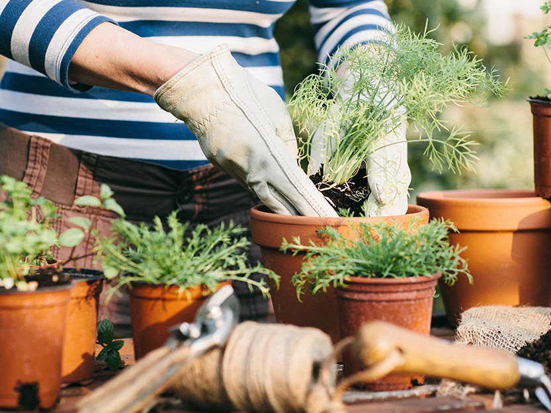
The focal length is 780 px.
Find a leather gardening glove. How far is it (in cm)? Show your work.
Location: (243, 131)
Endpoints: (186, 66), (317, 215)
Size in the image = √((317 − 186)² + (215 − 66)²) = 198 px
Actual size ≈ 18.3 cm
Depth = focal length × actual size ÷ size in the image = 780 × 18.3 ÷ 198 = 72.1 cm
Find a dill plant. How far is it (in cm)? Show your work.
Location: (390, 101)
Endpoints: (297, 121), (496, 76)
Size in the image = √((496 − 297)² + (121 − 76)²) = 204 px
Actual size ≈ 19.4 cm
Depth = focal length × actual size ÷ size in the image = 780 × 19.4 ÷ 204 = 74.2 cm
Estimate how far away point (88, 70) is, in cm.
72.9
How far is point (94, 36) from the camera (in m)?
0.720
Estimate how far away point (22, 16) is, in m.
0.724
